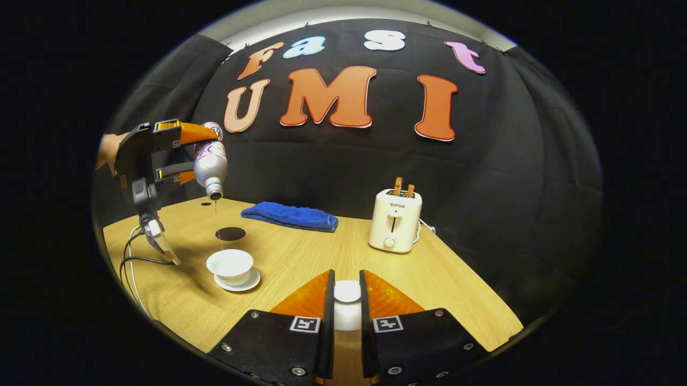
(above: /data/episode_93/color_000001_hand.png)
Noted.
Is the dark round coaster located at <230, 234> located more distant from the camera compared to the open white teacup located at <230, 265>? yes
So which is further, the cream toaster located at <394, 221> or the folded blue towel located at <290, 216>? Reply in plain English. In terms of distance to the camera, between the cream toaster located at <394, 221> and the folded blue towel located at <290, 216> the larger belongs to the folded blue towel.
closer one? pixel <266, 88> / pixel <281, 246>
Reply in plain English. Looking at pixel <266, 88> and pixel <281, 246>, what sits nearer the lens is pixel <281, 246>.
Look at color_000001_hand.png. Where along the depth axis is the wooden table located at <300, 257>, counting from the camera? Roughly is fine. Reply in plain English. The depth of the wooden table located at <300, 257> is 375 millimetres.
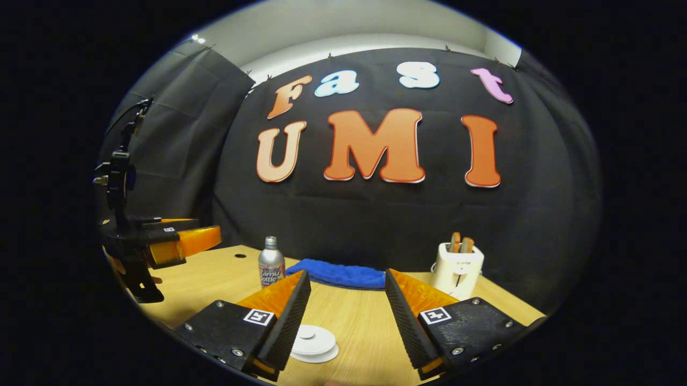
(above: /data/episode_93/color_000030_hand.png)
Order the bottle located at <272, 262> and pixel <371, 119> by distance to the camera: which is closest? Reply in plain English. The nearer to the camera, of the bottle located at <272, 262> and pixel <371, 119>, is the bottle located at <272, 262>.
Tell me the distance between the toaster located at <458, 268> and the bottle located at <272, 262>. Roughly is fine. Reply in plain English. The toaster located at <458, 268> and the bottle located at <272, 262> sit about 407 millimetres from each other.
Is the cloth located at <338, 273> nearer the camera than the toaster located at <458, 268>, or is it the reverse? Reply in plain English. Between the cloth located at <338, 273> and the toaster located at <458, 268>, the lens is nearest to the toaster.
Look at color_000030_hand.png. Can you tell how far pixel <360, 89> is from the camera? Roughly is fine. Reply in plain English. The distance between the lens and pixel <360, 89> is 612 millimetres.
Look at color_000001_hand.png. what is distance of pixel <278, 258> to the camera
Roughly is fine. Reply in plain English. The depth at pixel <278, 258> is 353 millimetres.
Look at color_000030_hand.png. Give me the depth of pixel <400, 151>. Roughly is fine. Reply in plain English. In camera coordinates, pixel <400, 151> has a depth of 541 millimetres.
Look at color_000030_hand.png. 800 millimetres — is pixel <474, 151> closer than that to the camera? yes
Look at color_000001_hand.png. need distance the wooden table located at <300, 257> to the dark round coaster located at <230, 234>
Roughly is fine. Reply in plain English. The estimated distance from the dark round coaster located at <230, 234> to the wooden table located at <300, 257> is 244 millimetres.
